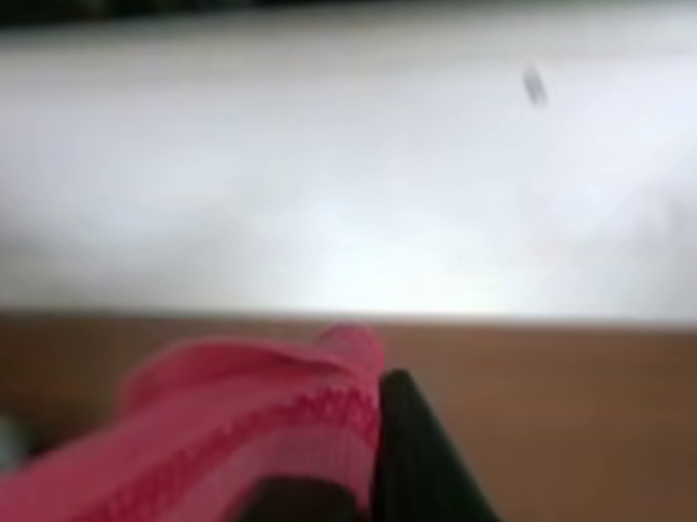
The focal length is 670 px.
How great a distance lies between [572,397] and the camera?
76.1cm

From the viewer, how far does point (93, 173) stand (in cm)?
73.9

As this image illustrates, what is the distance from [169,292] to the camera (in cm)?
82.4

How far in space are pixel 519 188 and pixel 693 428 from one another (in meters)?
0.339

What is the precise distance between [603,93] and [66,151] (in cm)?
54.7

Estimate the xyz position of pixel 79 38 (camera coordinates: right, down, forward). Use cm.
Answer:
(-25.4, -21.1, 64.6)

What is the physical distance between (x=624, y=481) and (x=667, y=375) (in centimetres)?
14.6

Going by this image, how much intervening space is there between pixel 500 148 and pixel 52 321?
636mm

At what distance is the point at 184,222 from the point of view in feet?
2.479

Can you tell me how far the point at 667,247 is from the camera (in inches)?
26.25

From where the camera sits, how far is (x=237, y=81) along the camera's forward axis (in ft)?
2.108

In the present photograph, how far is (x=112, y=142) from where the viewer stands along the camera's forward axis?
27.99 inches

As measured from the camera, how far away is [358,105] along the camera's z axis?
0.634 m

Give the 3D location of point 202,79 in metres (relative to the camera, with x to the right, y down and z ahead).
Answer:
(-0.138, -0.173, 0.648)

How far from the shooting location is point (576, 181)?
0.640 meters

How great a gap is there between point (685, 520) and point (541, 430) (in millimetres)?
168

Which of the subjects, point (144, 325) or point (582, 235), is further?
point (144, 325)

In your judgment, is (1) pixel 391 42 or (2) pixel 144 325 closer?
(1) pixel 391 42

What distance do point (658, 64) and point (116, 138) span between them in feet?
1.727

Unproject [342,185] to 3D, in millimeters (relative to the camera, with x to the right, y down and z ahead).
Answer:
(-5, -76, 686)

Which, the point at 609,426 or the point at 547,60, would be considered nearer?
the point at 547,60
